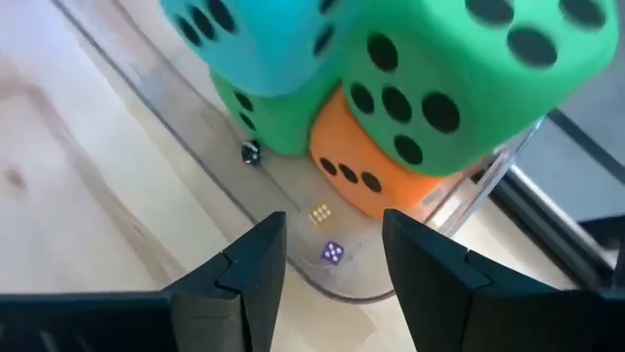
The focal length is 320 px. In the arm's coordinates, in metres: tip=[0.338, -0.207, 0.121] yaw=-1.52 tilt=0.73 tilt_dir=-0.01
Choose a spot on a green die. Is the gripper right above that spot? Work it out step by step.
Green die: pixel (465, 66)
Where the gripper would land: (315, 266)
Gap right in the image: about 0.040 m
Gap up in the image: about 0.050 m
Image right, in the arm's axes = (cos(yaw), sin(yaw)) = (cos(-1.52), sin(-1.52)) = (0.051, -0.999)
Image up, in the arm's axes = (-sin(yaw), cos(yaw)) = (0.999, 0.051)
Move = gap right * image right + gap up * image up = 0.040 * (0.051, -0.999) + 0.050 * (0.999, 0.051) = (0.052, -0.037) m
New position = tip + move = (0.338, -0.207) + (0.052, -0.037) = (0.390, -0.244) m
Distance to move = sqrt(0.052^2 + (-0.037)^2) = 0.064 m
Lined up (within 0.02 m)? 0.064 >= 0.02, so no
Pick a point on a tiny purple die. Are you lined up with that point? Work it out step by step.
Tiny purple die: pixel (333, 253)
Where the gripper would land: (315, 266)
Gap right in the image: about 0.013 m
Gap up in the image: about 0.009 m
Image right, in the arm's axes = (cos(yaw), sin(yaw)) = (cos(-1.52), sin(-1.52)) = (0.051, -0.999)
Image up, in the arm's axes = (-sin(yaw), cos(yaw)) = (0.999, 0.051)
Move = gap right * image right + gap up * image up = 0.013 * (0.051, -0.999) + 0.009 * (0.999, 0.051) = (0.010, -0.013) m
New position = tip + move = (0.338, -0.207) + (0.010, -0.013) = (0.348, -0.220) m
Distance to move = sqrt(0.010^2 + (-0.013)^2) = 0.016 m
Lined up (within 0.02 m)? 0.016 < 0.02, so yes
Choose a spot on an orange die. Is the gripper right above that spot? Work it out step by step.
Orange die: pixel (378, 186)
Where the gripper would land: (315, 266)
Gap right in the image: about 0.033 m
Gap up in the image: about 0.040 m
Image right, in the arm's axes = (cos(yaw), sin(yaw)) = (cos(-1.52), sin(-1.52)) = (0.051, -0.999)
Image up, in the arm's axes = (-sin(yaw), cos(yaw)) = (0.999, 0.051)
Move = gap right * image right + gap up * image up = 0.033 * (0.051, -0.999) + 0.040 * (0.999, 0.051) = (0.042, -0.031) m
New position = tip + move = (0.338, -0.207) + (0.042, -0.031) = (0.380, -0.238) m
Distance to move = sqrt(0.042^2 + (-0.031)^2) = 0.052 m
Lined up (within 0.02 m)? 0.052 >= 0.02, so no
